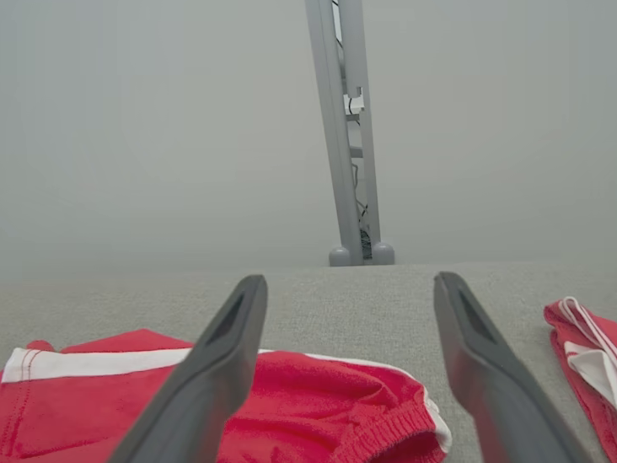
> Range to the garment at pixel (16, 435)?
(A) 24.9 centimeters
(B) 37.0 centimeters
A
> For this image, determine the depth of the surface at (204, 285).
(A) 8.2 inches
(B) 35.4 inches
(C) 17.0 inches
C
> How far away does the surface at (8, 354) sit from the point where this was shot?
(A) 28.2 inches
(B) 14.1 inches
B
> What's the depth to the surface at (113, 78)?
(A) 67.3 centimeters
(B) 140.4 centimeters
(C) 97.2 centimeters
A
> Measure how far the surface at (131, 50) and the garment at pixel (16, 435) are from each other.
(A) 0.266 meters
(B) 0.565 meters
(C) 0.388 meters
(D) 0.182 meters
B
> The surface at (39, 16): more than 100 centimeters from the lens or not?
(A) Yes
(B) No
B
